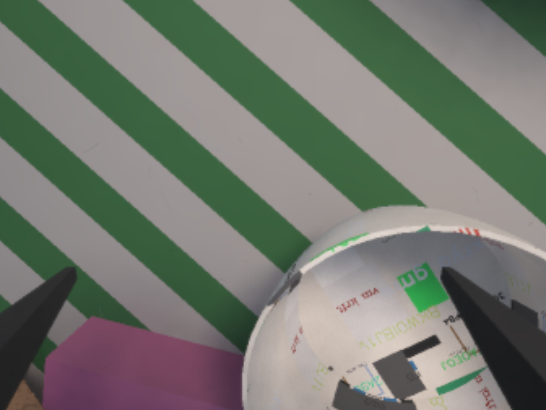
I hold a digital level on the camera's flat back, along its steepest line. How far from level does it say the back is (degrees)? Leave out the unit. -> 16
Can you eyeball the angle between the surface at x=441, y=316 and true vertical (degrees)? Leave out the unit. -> 90
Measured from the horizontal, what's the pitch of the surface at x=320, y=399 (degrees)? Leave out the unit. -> 78
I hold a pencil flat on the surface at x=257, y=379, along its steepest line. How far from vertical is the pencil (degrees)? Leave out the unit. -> 6
